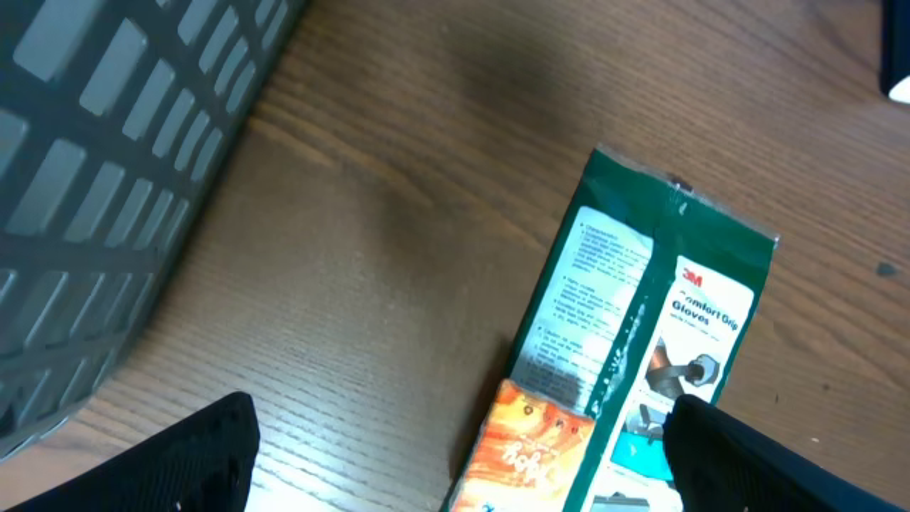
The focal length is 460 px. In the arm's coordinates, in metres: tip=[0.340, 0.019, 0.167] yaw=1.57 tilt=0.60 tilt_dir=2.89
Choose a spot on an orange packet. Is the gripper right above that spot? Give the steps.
Orange packet: pixel (535, 435)
Where the gripper would land: (402, 351)
Error right in the picture ~ 0.065 m
Error up in the picture ~ -0.039 m
Picture right, in the arm's axes = (cos(yaw), sin(yaw)) = (cos(1.57), sin(1.57)) = (0.001, 1.000)
Picture up, in the arm's axes = (-sin(yaw), cos(yaw)) = (-1.000, 0.001)
Move = error right * picture right + error up * picture up = 0.065 * (0.001, 1.000) + (-0.039) * (-1.000, 0.001) = (0.039, 0.065) m
Target = tip + move = (0.340, 0.019) + (0.039, 0.065) = (0.379, 0.084) m
Distance to move = sqrt(0.039**2 + 0.065**2) = 0.076 m
Lined up (within 0.02 m)? 0.076 >= 0.02, so no
